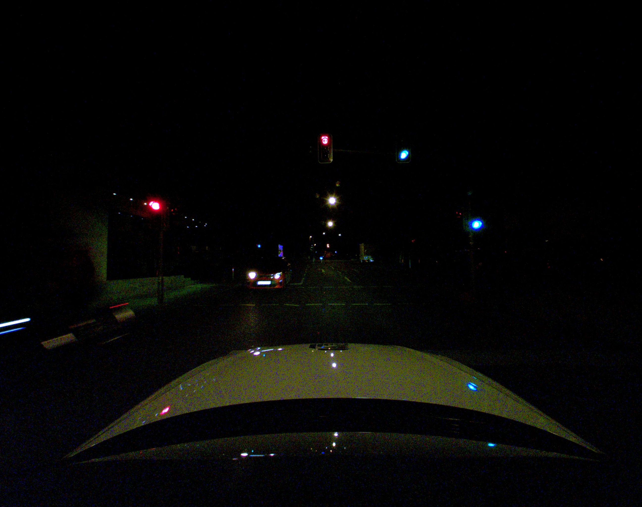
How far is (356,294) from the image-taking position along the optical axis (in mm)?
8982

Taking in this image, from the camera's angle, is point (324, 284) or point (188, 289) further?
point (324, 284)

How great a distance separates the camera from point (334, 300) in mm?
7994

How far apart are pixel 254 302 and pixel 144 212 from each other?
5.44 metres

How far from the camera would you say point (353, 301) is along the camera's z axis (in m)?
7.69

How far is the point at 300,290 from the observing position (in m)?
10.3

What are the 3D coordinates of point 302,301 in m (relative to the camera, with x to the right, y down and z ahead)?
(-0.78, 1.60, 7.92)

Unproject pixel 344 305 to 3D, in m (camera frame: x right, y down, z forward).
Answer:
(0.58, 1.57, 7.23)

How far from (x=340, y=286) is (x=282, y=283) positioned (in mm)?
2761

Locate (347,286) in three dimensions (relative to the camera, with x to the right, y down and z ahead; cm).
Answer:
(103, 162, 1142)

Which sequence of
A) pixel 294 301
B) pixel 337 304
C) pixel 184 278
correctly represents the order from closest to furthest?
pixel 337 304, pixel 294 301, pixel 184 278

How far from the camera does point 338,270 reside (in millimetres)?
22083

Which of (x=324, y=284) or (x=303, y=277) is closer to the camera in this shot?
(x=324, y=284)

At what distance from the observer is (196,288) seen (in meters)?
10.5

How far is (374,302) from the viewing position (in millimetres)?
7572

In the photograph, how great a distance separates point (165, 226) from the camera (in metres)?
7.84

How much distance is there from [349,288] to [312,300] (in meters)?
2.94

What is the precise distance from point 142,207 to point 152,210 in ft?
1.65

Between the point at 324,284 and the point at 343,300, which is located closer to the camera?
the point at 343,300

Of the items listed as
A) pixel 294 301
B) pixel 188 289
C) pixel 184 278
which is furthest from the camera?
pixel 184 278

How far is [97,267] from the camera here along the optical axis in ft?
11.9

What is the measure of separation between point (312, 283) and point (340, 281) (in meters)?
1.67

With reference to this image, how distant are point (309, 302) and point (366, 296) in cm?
228
